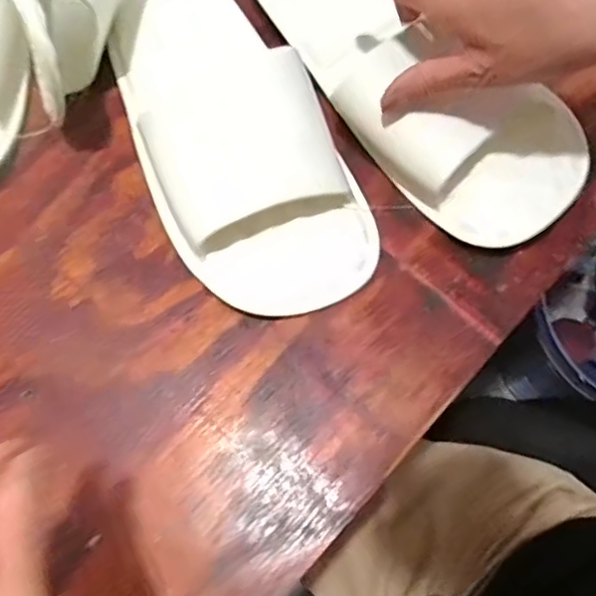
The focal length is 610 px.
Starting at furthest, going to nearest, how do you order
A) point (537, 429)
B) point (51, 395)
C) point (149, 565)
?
point (537, 429), point (51, 395), point (149, 565)

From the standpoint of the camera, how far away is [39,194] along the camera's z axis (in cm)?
39.1

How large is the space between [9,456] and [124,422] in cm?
10.9

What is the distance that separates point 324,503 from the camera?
325 mm

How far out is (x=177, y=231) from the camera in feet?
1.175

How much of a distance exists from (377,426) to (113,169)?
9.04 inches

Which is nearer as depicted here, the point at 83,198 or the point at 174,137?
the point at 174,137

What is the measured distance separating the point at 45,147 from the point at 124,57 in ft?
0.267

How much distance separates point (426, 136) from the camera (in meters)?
0.341

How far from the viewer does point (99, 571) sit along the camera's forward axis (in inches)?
12.50

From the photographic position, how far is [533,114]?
0.358m

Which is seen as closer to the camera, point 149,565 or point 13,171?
point 149,565

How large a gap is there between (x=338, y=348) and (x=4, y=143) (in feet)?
0.835

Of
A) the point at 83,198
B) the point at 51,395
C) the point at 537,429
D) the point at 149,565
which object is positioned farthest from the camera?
the point at 537,429

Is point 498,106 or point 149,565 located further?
point 498,106

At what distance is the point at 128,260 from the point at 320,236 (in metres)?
0.117

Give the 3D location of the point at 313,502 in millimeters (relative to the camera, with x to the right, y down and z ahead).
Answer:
(8, 106, 325)

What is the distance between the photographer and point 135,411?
344 millimetres

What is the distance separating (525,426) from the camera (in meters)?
0.565

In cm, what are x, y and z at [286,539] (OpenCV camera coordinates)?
(-0.6, 12.3, 32.0)

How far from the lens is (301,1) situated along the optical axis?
40.6 cm

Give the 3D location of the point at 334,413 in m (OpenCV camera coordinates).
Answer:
(0.020, 0.062, 0.337)

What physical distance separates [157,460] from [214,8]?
0.293 meters
